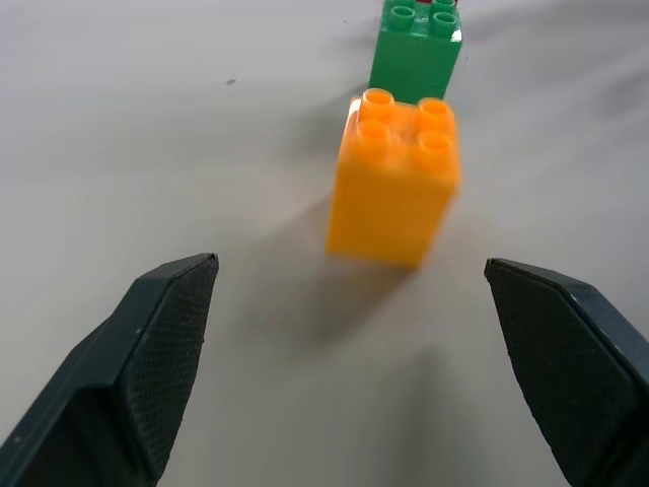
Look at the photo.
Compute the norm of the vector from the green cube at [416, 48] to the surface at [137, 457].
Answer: 6.4 inches
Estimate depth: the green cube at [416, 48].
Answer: 6.2 inches
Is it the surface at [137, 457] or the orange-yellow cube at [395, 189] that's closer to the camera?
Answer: The surface at [137, 457]
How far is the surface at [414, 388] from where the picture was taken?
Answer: 4.0 inches
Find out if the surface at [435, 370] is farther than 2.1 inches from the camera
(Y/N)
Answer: Y
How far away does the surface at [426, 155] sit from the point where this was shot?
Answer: 3.9 inches
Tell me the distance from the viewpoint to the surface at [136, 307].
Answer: 2.6 inches
